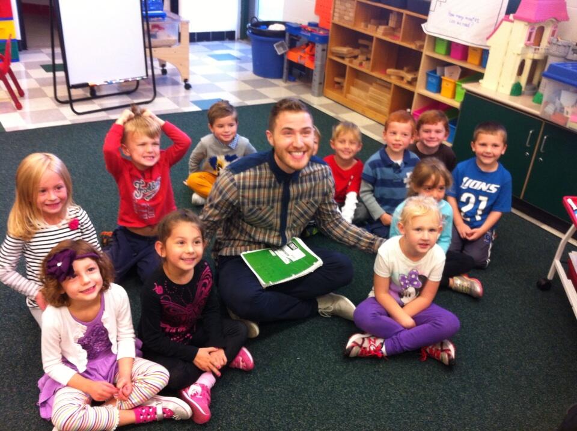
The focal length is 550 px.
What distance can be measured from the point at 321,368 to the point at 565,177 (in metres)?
1.91

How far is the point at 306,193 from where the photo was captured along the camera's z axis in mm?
2217

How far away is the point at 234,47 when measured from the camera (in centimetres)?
692

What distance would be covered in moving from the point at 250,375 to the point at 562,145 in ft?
7.18

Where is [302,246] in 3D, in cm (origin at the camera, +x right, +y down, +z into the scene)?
(6, 13, 231)

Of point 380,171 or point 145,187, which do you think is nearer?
point 145,187

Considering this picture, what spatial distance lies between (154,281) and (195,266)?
15 centimetres

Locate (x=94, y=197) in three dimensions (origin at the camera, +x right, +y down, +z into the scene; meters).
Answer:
(-1.10, -0.10, 3.14)

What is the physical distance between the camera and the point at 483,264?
2793mm

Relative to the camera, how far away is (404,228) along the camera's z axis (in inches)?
82.6

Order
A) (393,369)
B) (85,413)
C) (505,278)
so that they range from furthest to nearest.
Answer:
(505,278)
(393,369)
(85,413)

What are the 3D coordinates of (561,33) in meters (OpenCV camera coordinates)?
(1.74, -1.16, 3.54)

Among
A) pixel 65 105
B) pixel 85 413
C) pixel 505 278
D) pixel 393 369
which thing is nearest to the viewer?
pixel 85 413

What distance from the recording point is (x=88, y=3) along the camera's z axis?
4102 mm

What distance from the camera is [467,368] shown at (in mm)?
2137

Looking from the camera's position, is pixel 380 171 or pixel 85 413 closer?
pixel 85 413

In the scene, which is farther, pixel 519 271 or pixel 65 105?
pixel 65 105

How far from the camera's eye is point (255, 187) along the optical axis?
211 centimetres

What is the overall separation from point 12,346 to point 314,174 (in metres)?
1.31

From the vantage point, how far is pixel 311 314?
91.7 inches

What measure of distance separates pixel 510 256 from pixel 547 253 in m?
0.23

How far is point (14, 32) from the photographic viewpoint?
5.16 metres

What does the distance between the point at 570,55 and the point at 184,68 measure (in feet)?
10.7
